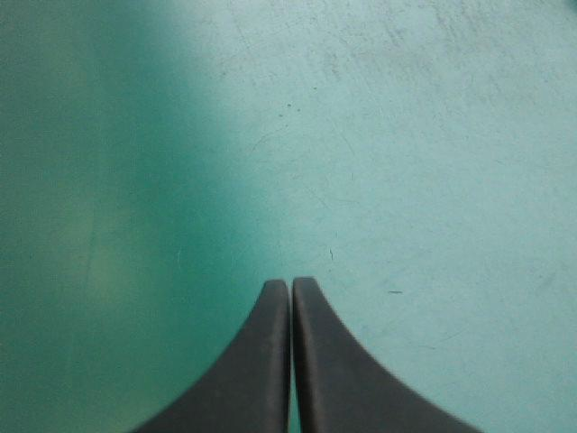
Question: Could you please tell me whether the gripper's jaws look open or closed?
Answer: The gripper's jaws look closed, with only a thin line between them.

Question: What's the 3D distance the surface at column 406, row 304 to the surface at column 239, row 51? Give it in m.
Answer: 0.286 m

Question: The spot near column 406, row 135 and the surface at column 415, row 285: which is further from the camera?
Answer: the spot near column 406, row 135

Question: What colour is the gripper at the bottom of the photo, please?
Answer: Dark grey or black

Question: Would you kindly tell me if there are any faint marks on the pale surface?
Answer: Yes, there are.

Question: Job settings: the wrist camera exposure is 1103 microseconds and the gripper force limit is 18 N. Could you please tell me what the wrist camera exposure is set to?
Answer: 1103 microseconds

Question: What distance is there between the surface at column 392, row 253 and the spot near column 406, row 135? Give it in m.
Answer: 0.104 m

